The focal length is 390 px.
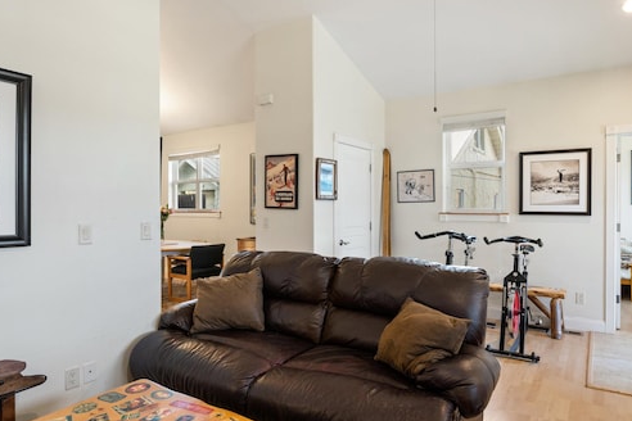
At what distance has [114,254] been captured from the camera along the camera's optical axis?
2648mm

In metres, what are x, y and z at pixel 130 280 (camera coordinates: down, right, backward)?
(0.46, -1.21, -2.73)

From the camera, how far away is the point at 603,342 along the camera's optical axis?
11.6 feet

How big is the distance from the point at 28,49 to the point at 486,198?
165 inches

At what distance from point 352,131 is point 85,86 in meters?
2.62

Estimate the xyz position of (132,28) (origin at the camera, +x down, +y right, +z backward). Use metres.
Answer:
(-1.20, -1.19, -2.70)

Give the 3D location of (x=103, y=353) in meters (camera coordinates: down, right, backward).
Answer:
(0.88, -1.30, -2.59)

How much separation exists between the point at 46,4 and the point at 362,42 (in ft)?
8.73

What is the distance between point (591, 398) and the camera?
2.52 metres

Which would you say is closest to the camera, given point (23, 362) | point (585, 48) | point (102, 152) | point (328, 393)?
point (328, 393)

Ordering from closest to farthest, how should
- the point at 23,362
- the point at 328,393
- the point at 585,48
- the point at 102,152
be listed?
the point at 328,393 < the point at 23,362 < the point at 102,152 < the point at 585,48

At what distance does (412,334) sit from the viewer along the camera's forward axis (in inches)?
75.6

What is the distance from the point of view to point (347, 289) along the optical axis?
8.22 ft

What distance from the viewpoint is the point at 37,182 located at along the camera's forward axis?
2.30m

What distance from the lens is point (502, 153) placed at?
4.26m

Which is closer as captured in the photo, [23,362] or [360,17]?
[23,362]

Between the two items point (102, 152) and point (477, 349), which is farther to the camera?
point (102, 152)

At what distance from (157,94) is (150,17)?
0.52 meters

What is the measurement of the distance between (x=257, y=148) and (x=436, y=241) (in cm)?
236

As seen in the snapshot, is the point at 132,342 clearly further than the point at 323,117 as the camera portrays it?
No

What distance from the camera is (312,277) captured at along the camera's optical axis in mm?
2649

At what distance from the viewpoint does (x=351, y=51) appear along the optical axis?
4.18m

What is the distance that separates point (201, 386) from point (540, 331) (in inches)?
135
